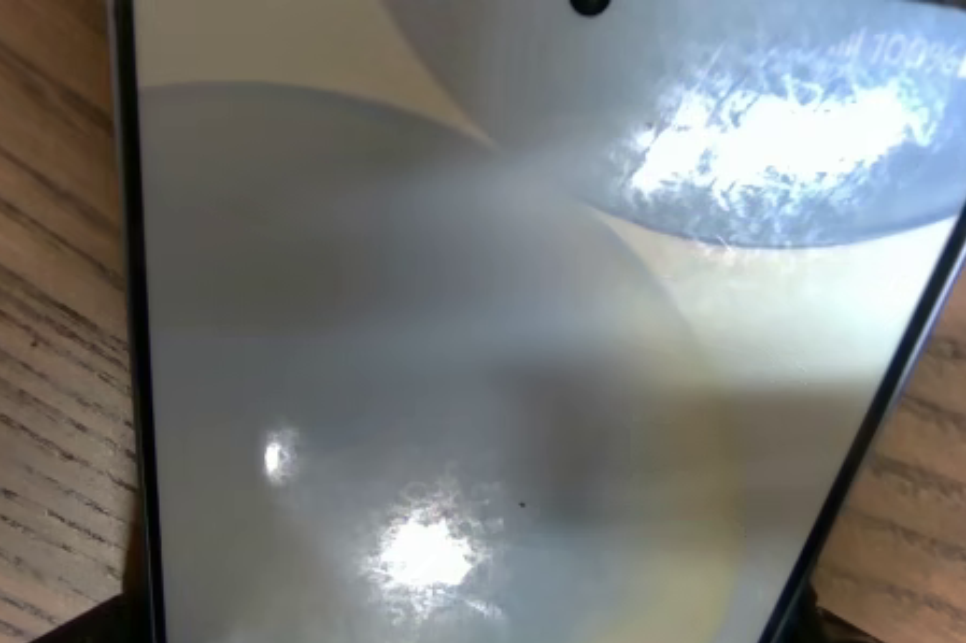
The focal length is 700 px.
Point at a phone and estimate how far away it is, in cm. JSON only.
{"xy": [549, 237], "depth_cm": 7.0}
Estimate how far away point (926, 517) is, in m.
0.087
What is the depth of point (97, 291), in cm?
7.5
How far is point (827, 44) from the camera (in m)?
0.062
